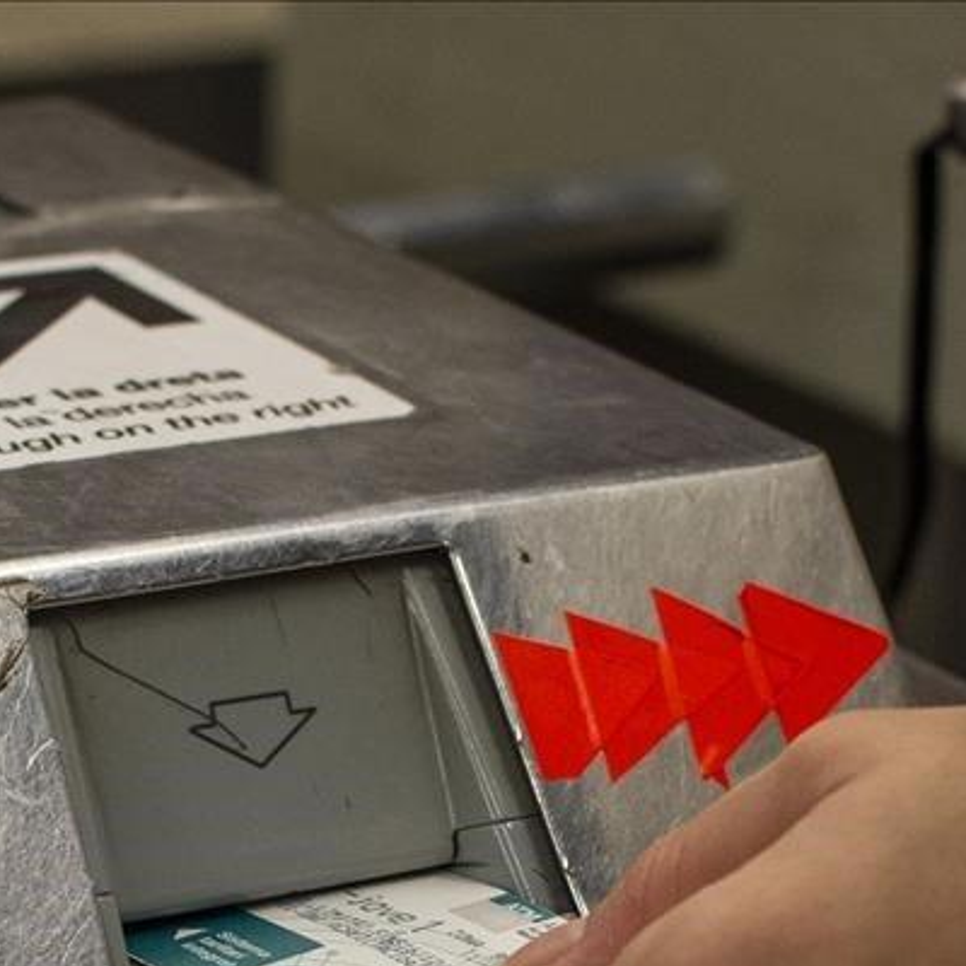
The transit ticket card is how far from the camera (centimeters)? 71.4 cm
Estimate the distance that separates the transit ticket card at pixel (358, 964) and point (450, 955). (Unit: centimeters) 1.3 cm
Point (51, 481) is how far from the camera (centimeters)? 75.1 cm
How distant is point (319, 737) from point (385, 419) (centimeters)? 6.7 cm
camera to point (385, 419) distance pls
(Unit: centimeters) 78.2 cm
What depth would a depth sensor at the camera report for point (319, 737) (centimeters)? 73.9 cm
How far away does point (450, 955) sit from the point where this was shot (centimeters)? 71.6 cm
